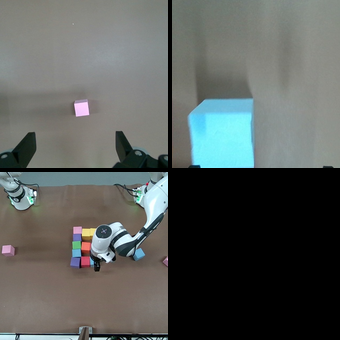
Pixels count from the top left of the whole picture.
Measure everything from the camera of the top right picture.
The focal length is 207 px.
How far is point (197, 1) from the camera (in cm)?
22.1
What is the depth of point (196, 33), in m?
0.228
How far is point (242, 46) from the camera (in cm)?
23.6
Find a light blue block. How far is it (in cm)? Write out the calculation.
Location: (222, 132)
Endpoints: (191, 135), (253, 134)
Size in pixels = sqrt((253 - 191)**2 + (135 - 134)**2) = 62 px
Physical size ~ 5.7 cm
Depth = focal length * physical size / size in pixels = 207 * 5.7 / 62 = 19.0 cm
